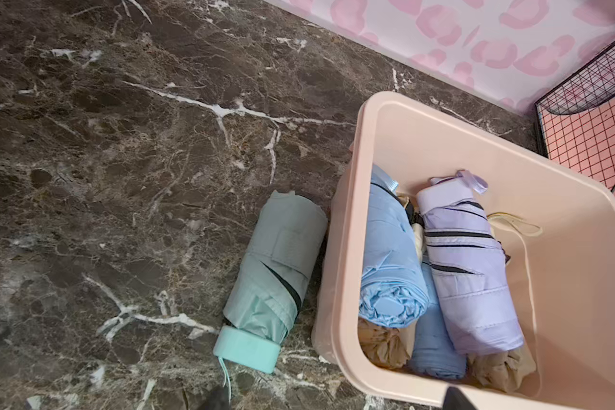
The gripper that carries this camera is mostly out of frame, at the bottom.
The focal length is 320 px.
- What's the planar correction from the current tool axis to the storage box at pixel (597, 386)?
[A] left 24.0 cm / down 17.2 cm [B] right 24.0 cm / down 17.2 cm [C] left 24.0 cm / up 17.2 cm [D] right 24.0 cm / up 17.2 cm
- [B] right 24.0 cm / down 17.2 cm
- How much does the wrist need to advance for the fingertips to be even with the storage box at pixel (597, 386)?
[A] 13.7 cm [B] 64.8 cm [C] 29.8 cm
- [A] 13.7 cm
